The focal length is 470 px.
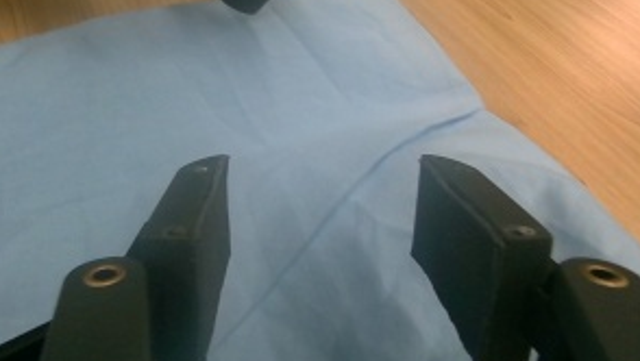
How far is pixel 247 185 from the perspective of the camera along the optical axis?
0.588ft

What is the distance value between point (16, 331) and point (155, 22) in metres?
0.16

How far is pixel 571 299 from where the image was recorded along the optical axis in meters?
0.06

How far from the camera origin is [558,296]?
68mm

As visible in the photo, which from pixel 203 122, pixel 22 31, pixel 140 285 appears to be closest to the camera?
pixel 140 285

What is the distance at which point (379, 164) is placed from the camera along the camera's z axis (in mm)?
192

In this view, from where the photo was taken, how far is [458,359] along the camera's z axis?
147 mm

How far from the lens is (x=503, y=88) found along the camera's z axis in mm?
233

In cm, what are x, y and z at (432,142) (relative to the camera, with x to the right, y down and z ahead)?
(4.6, -1.6, 20.1)

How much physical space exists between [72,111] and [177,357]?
0.16 m

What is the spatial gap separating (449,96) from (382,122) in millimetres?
36

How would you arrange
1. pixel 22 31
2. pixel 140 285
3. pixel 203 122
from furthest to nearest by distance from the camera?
pixel 22 31 → pixel 203 122 → pixel 140 285

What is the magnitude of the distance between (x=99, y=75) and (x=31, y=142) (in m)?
0.04

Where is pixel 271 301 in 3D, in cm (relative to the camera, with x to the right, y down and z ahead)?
(-1.6, 3.9, 15.3)

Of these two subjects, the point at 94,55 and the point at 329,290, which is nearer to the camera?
the point at 329,290

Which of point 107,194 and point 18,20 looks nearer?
point 107,194

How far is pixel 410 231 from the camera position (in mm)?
175

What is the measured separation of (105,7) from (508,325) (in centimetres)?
24.9

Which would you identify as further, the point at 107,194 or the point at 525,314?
the point at 107,194

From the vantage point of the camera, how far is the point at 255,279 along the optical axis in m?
0.16

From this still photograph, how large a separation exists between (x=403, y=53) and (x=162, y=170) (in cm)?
13.0

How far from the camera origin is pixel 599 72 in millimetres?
246

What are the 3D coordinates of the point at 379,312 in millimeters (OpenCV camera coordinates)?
(19, 42, 156)
